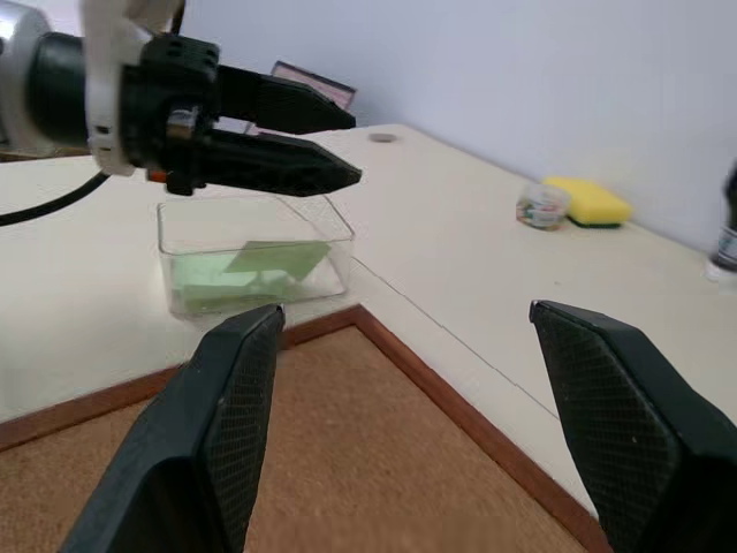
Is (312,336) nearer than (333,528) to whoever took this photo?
No

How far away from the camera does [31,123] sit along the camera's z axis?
0.638ft

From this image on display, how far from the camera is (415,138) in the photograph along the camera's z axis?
2.726 ft

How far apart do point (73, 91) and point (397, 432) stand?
0.226 meters

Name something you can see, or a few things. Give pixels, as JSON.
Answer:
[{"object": "clear box", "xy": [256, 254]}]

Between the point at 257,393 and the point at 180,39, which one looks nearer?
the point at 257,393

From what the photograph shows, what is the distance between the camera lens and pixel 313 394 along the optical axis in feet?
0.883

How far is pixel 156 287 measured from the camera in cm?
35.1

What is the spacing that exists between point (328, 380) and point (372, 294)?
0.412 ft

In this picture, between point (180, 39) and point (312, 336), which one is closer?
point (180, 39)

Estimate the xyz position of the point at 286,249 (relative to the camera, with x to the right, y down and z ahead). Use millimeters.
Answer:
(-58, -21, 343)

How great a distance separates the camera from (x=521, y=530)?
0.693ft

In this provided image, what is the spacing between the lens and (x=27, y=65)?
18.3 centimetres

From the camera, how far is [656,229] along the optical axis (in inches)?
23.01

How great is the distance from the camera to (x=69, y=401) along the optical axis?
24.1 centimetres

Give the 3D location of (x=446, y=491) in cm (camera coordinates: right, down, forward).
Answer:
(4.1, 10.6, 22.4)

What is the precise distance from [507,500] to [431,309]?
17.9cm

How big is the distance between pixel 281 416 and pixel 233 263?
0.128 meters
